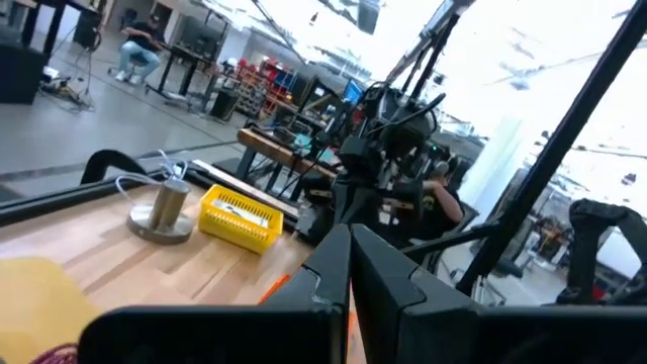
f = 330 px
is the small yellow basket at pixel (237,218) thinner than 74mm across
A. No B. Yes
A

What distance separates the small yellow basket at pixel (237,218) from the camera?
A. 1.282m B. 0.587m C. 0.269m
B

